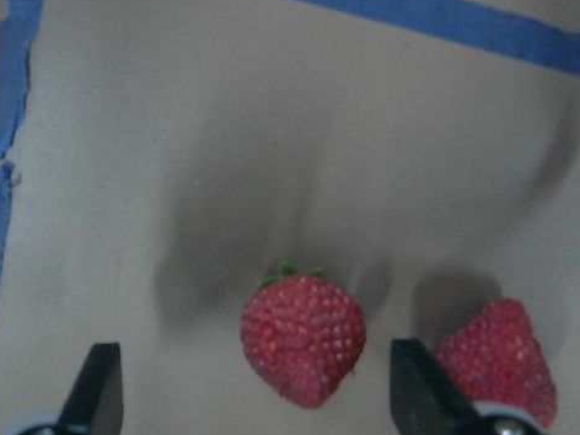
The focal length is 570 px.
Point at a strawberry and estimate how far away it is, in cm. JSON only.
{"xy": [302, 327], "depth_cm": 13.5}
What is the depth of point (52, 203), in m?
0.154
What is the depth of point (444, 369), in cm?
13.3
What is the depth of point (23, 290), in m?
0.164
